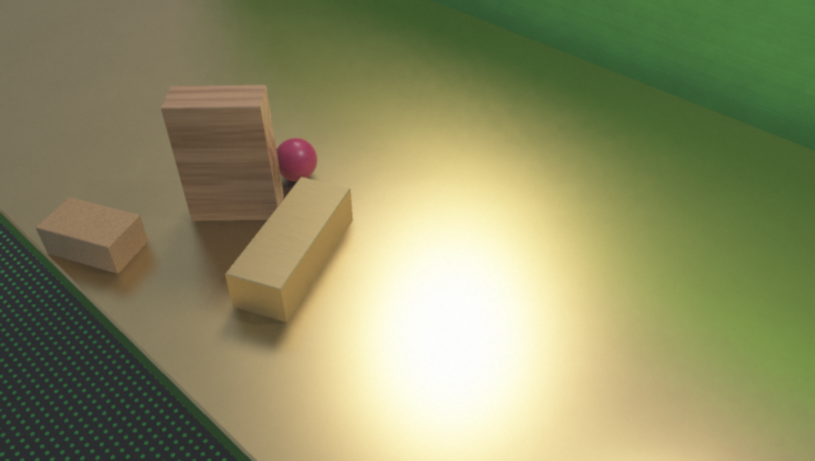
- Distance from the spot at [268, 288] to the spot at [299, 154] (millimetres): 177
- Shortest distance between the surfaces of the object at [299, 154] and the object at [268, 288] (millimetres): 31
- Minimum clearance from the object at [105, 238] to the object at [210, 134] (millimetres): 43
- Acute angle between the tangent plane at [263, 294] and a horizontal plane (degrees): 90
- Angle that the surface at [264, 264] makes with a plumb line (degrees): 90
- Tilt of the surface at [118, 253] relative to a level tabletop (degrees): 90
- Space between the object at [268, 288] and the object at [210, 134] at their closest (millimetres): 16
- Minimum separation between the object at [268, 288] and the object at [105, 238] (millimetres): 114
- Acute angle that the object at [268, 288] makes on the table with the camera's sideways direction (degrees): 69
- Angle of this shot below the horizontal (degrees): 42
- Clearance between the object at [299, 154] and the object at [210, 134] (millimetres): 12
